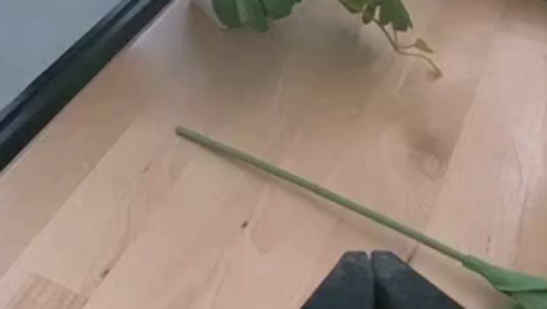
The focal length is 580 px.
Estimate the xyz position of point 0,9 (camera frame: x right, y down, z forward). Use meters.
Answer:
(-0.779, -0.412, 1.747)

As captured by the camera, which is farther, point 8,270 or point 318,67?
point 318,67

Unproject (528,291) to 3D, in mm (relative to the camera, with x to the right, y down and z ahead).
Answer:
(124, 67, 271)

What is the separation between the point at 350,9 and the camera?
1.338ft

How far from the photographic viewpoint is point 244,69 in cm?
39.9

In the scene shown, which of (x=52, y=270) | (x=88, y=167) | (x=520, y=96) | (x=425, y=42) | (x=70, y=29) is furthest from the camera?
(x=70, y=29)

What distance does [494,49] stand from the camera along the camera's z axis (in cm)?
41.6

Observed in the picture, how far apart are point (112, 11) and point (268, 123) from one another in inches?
6.08

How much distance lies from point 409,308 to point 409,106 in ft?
1.010

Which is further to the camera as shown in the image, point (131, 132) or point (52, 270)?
point (131, 132)

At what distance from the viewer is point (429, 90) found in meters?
0.386

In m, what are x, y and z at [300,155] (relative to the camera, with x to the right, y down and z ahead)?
(0.017, 0.001, 0.348)

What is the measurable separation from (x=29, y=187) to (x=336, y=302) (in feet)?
0.946

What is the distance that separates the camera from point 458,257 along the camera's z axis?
29.6 cm

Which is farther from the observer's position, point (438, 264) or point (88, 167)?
point (88, 167)

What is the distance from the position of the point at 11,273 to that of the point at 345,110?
21.2cm

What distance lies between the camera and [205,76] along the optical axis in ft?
1.295

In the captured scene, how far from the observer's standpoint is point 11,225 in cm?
31.6

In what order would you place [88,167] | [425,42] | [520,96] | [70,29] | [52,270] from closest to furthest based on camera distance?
[52,270] → [88,167] → [520,96] → [425,42] → [70,29]

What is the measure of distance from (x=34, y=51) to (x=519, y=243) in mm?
1556

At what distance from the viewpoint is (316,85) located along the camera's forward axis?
0.389m

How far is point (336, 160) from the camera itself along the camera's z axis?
34.5cm

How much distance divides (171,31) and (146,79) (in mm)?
54
